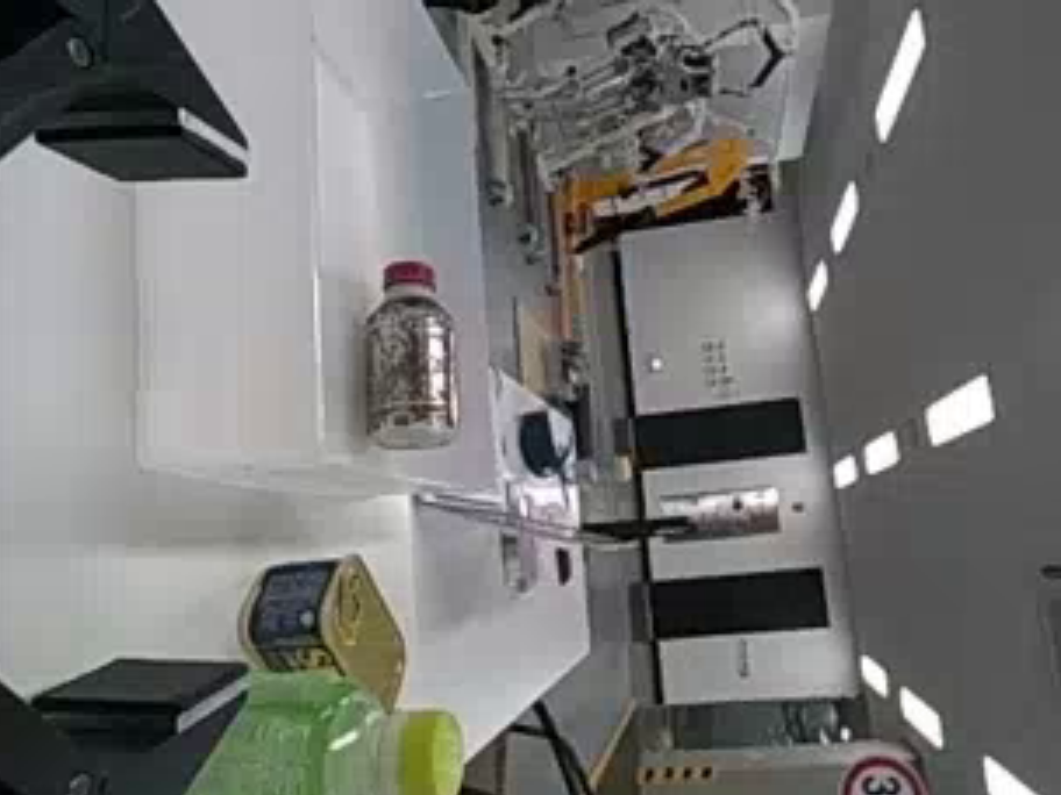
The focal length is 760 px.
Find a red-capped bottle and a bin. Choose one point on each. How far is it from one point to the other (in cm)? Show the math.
Red-capped bottle: pixel (417, 364), depth ≈ 50.7 cm
Bin: pixel (228, 322), depth ≈ 32.4 cm
Difference in the image plane ≈ 3.8 cm
Depth difference = 50.7 - 32.4 = 18.3 cm
Distance = √(difference in the image plane² + depth difference²) = √(3.8² + 18.3²) = 18.7 cm
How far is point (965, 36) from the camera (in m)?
4.09
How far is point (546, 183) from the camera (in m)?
5.30
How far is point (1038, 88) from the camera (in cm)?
341.8
